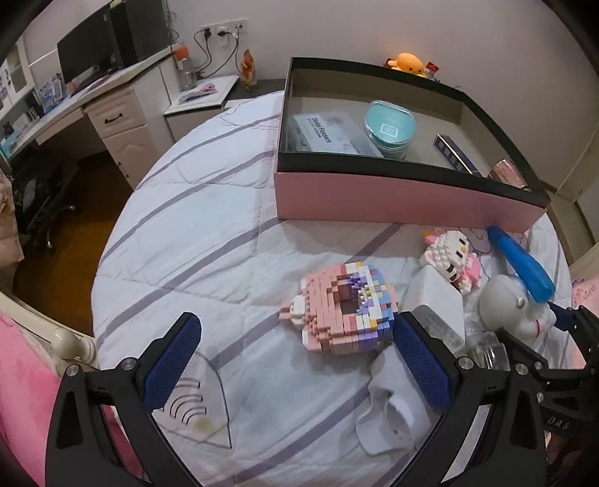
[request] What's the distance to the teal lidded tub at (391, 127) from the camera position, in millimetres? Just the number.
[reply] 181
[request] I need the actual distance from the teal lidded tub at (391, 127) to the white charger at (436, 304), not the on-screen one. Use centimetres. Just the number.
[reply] 15.7
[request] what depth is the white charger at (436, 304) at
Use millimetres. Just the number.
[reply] 109
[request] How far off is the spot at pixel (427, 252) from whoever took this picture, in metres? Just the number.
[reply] 0.138
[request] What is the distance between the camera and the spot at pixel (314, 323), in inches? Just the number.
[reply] 4.4
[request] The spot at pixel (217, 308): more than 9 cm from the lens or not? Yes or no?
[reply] Yes
